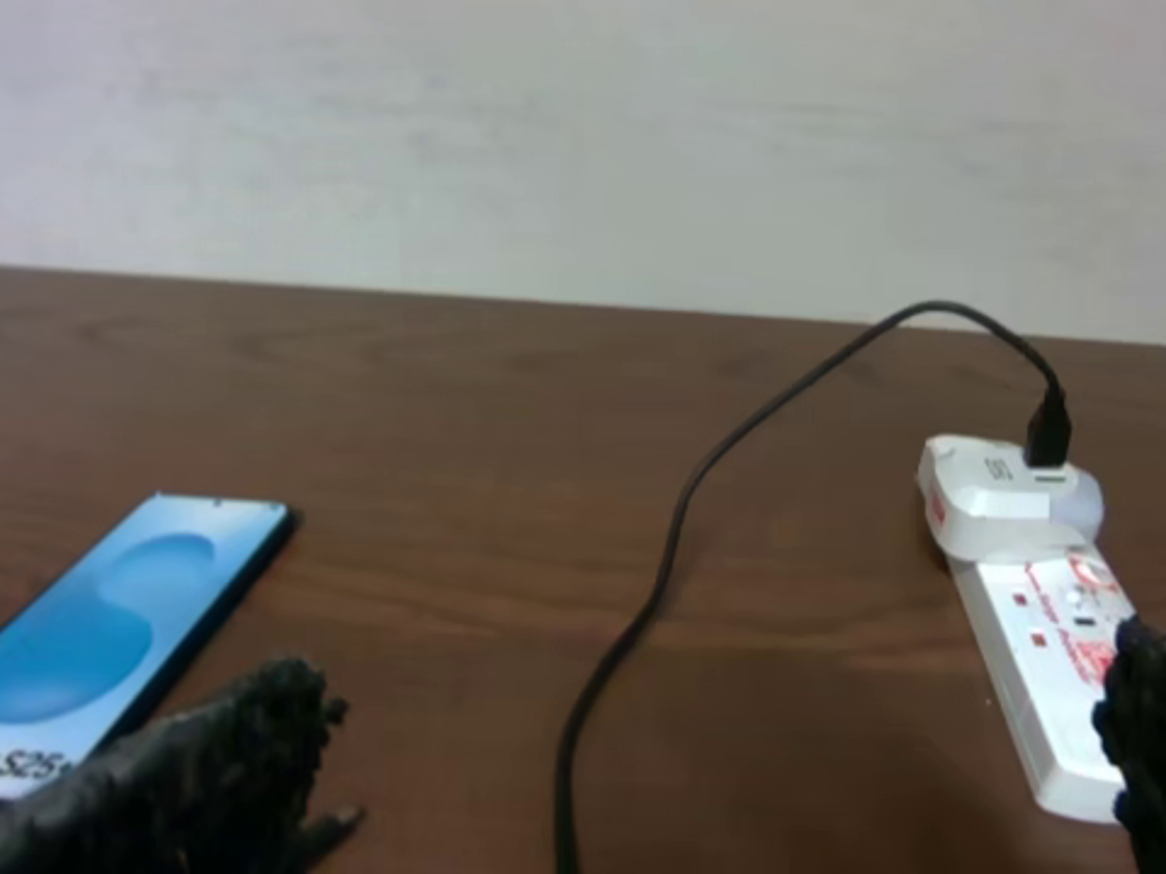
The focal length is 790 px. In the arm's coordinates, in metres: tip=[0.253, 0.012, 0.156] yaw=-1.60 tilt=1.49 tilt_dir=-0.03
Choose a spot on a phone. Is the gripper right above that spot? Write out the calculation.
Phone: at (59, 683)
Going straight down, the gripper lands: below the picture
Error right in the picture ≈ -0.215 m
Error up in the picture ≈ 0.127 m
Picture right, in the arm's axes = (cos(yaw), sin(yaw)) = (cos(-1.60), sin(-1.60)) = (-0.029, -1.000)
Picture up, in the arm's axes = (-sin(yaw), cos(yaw)) = (1.000, -0.029)
Move = error right × picture right + error up × picture up = -0.215 × (-0.029, -1.000) + 0.127 × (1.000, -0.029) = (0.133, 0.211) m
New position = tip + move = (0.253, 0.012) + (0.133, 0.211) = (0.386, 0.223) m
Distance to move = √(0.133² + 0.211²) = 0.249 m
Lined up (within 0.02 m)? 0.249 ≥ 0.02, so no
